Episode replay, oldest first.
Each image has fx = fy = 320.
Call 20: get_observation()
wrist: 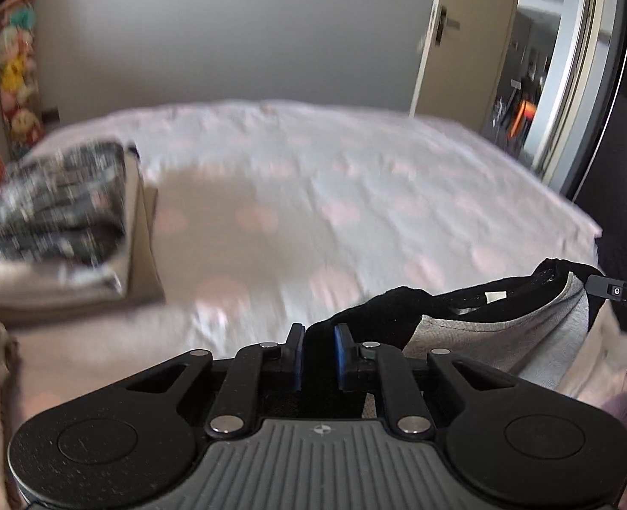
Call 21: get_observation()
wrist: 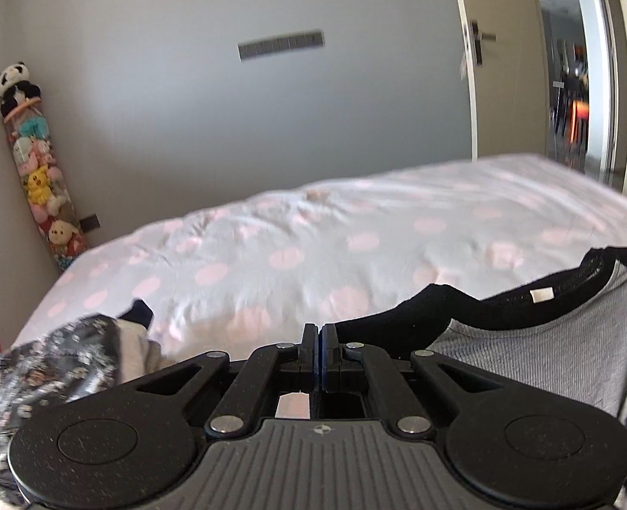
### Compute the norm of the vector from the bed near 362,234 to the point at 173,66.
4.6ft.

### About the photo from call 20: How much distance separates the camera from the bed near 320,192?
2.0ft.

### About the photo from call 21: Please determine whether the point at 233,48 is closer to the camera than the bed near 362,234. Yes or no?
No.

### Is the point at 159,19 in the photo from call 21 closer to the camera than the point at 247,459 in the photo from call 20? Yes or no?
No.

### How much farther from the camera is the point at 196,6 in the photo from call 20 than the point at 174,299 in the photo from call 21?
2.3ft.

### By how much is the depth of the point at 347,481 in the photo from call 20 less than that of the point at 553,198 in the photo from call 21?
1.9ft.

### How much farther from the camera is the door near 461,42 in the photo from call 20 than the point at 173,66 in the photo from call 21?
0.8ft.

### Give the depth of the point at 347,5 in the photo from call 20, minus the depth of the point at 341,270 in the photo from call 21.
2.9ft.

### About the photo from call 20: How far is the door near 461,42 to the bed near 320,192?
6.0ft.

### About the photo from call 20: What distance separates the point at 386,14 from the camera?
4.8ft.

